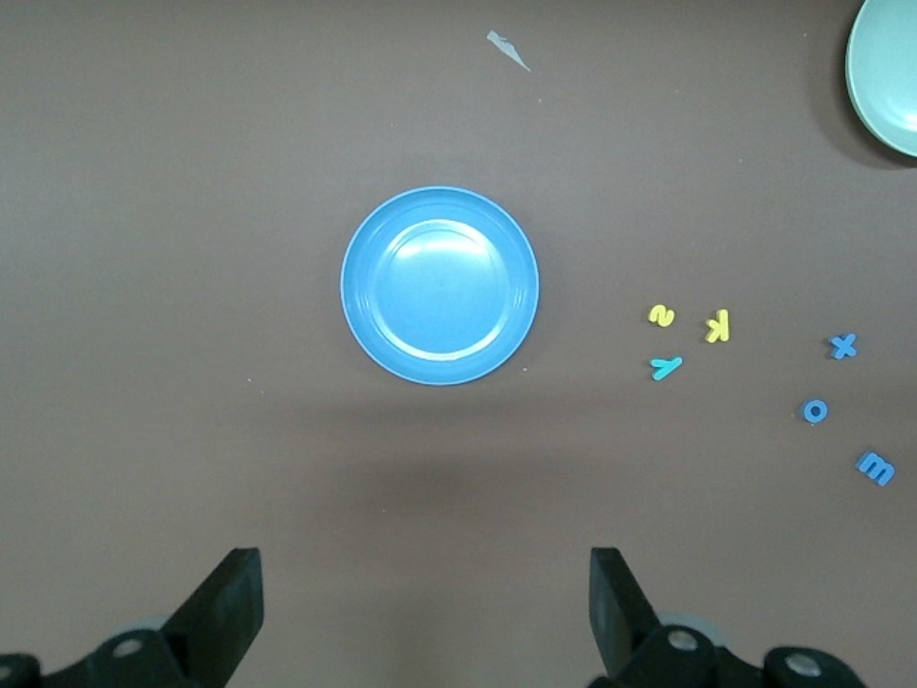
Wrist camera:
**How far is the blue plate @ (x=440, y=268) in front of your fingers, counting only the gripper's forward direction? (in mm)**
411

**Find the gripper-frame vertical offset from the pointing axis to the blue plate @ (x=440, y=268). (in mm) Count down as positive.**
-109

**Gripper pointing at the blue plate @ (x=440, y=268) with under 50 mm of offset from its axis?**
Nope

